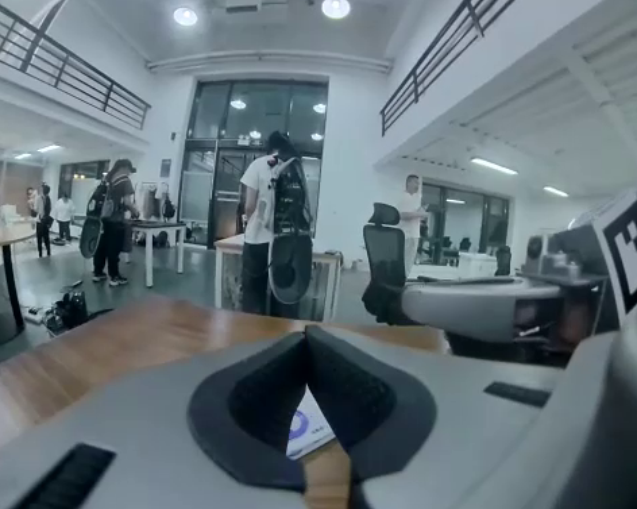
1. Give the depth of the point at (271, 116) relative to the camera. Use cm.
About 409.0 centimetres.
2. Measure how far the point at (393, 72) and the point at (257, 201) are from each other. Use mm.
About 4749 millimetres.
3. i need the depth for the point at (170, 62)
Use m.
About 2.883 metres.
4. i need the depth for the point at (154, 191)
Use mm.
About 3533 millimetres.
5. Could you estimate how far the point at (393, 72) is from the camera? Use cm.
About 337.2 centimetres.
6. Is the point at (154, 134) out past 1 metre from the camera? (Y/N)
Y.
